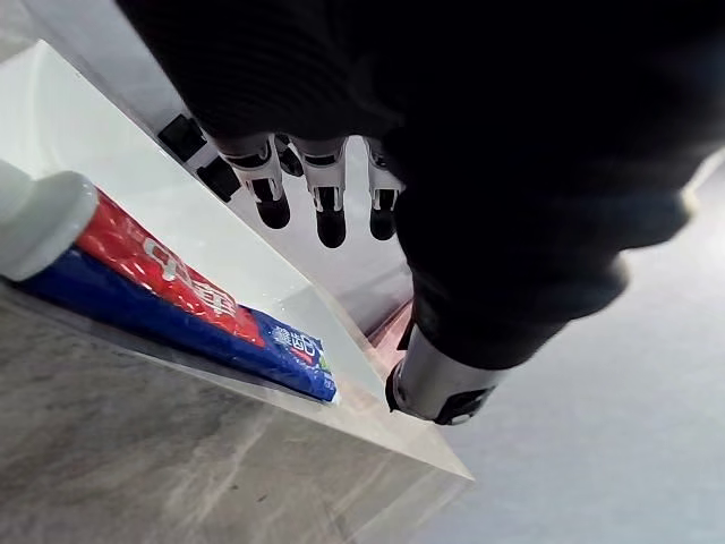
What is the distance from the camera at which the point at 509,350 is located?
65mm

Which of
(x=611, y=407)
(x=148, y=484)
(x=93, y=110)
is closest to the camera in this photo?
(x=148, y=484)

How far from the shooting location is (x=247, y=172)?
5.04 inches

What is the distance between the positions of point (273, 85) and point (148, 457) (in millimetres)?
131

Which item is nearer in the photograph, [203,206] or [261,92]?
[261,92]

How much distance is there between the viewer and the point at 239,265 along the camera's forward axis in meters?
0.504

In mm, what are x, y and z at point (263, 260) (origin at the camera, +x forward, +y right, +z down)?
(529, -167, -35)

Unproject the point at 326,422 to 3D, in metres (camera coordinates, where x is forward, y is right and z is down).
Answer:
(0.181, -0.023, 0.073)

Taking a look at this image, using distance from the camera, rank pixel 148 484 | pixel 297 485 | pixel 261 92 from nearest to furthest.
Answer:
pixel 261 92
pixel 148 484
pixel 297 485

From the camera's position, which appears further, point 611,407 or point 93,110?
point 611,407

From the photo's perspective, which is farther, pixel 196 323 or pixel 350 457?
pixel 350 457

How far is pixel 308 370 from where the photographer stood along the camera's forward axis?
17.9cm

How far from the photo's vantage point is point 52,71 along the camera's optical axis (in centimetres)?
29.9

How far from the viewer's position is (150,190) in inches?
15.34

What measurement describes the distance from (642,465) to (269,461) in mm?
906

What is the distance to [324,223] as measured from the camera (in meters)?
0.172

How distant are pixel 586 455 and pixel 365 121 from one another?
961mm

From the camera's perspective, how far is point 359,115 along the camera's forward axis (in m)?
0.071

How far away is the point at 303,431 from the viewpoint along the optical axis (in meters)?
0.170

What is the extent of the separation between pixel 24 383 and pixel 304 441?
119 millimetres

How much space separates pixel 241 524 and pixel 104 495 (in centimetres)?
9.4

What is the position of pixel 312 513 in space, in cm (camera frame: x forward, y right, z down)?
(24.3, -4.2, 16.3)

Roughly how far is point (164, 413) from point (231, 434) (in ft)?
0.113
